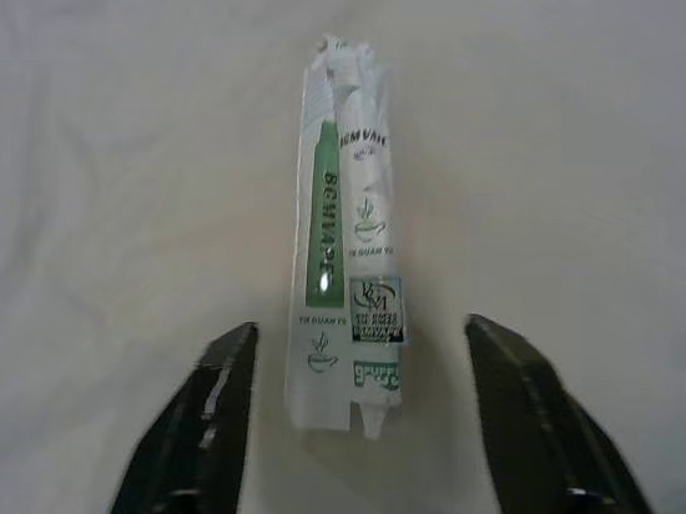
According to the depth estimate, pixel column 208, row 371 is 3.5 inches from the camera.
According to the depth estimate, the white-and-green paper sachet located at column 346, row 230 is 6.7 inches from the camera.
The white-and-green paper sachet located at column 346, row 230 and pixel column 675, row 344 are 4.1 inches apart.
